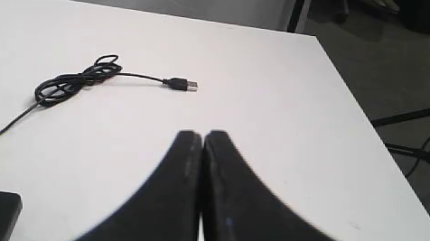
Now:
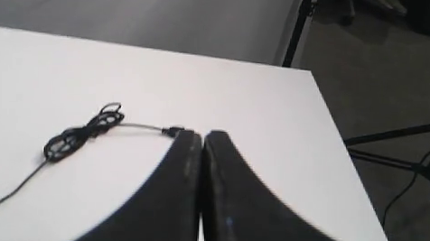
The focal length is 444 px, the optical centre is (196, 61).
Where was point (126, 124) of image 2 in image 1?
[124, 73]
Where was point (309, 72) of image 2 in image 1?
[315, 38]
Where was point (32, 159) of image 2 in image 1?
[22, 101]
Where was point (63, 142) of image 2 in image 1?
[56, 87]
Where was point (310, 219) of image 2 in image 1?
[323, 165]
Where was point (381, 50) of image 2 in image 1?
[376, 46]
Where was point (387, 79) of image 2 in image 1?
[384, 74]
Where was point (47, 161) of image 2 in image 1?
[38, 104]
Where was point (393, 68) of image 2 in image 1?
[389, 63]
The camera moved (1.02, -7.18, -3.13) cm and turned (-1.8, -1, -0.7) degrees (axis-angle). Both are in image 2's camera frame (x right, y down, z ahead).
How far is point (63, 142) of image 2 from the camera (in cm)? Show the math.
Match in image 1: (56, 87)
Lens distortion: small
With the camera's turn undone = (56, 87) rotated by (1.8, 1, 0.7) degrees = (64, 71)
Parallax in y = 71 - 142 = -71 px
Pixels from centre = 71 - 61 = 10 px
Depth = (focal length * move down - pixels from centre * move ahead) / parallax = (444 * (-7.18) - 10 * (-3.13)) / (-71) = (-3187.92 - (-31.3)) / (-71) = -3156.62 / (-71) = 44.5 cm
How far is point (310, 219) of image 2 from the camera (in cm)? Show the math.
Match in image 1: (323, 165)
Lens distortion: small
With the camera's turn undone = (323, 165) rotated by (1.8, 1, 0.7) degrees = (329, 152)
Parallax in y = 152 - 219 = -67 px
Pixels from centre = 152 - 61 = 91 px
Depth = (focal length * move down - pixels from centre * move ahead) / parallax = (444 * (-7.18) - 91 * (-3.13)) / (-67) = (-3187.92 - (-284.83)) / (-67) = -2903.09 / (-67) = 43.3 cm
